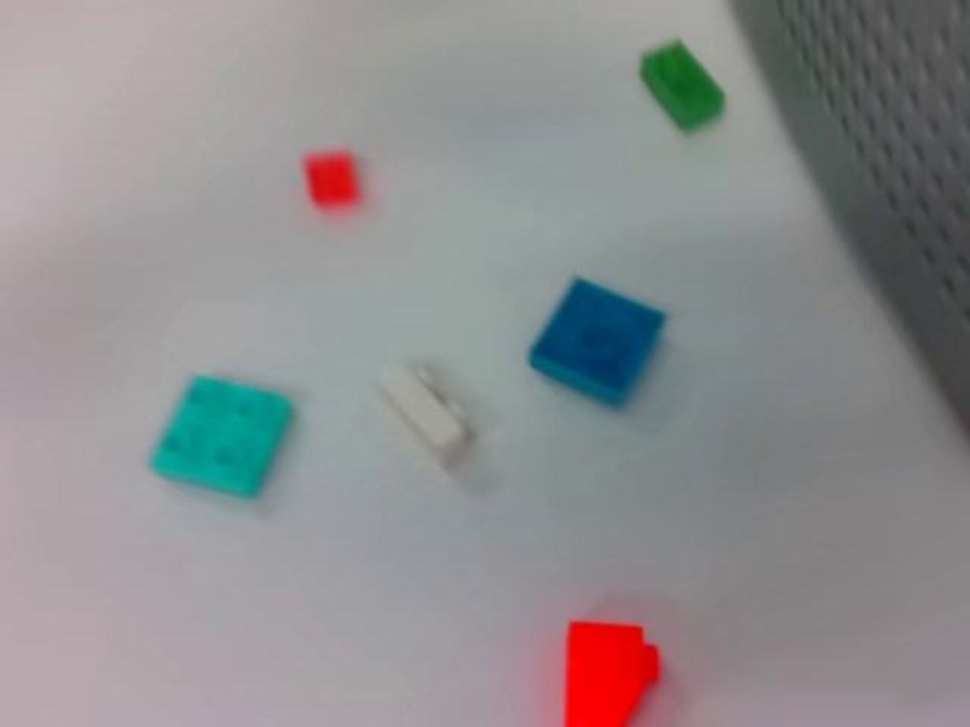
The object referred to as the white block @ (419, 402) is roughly 34mm long.
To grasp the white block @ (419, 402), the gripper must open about 12mm.
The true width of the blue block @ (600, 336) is 30mm.
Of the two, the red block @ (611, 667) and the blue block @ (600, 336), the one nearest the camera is the red block.
